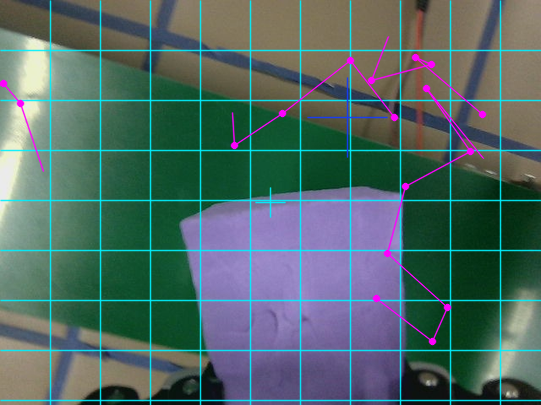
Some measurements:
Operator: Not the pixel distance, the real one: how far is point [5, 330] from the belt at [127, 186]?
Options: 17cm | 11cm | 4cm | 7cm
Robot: 17cm
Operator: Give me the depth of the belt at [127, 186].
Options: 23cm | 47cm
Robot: 23cm
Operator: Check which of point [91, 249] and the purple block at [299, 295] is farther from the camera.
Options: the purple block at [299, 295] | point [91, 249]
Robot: point [91, 249]
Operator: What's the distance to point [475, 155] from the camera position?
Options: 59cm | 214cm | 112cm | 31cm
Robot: 31cm
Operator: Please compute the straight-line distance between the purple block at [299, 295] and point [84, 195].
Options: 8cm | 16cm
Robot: 16cm
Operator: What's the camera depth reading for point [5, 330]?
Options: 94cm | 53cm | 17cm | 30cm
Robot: 30cm
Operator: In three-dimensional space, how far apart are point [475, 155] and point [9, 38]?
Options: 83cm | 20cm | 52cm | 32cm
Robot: 32cm
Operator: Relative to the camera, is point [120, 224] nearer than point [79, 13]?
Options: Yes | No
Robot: Yes
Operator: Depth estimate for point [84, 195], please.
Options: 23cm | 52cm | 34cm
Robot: 23cm
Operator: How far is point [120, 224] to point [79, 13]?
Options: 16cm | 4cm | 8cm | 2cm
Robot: 16cm
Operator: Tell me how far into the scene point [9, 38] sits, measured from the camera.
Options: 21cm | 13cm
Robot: 21cm
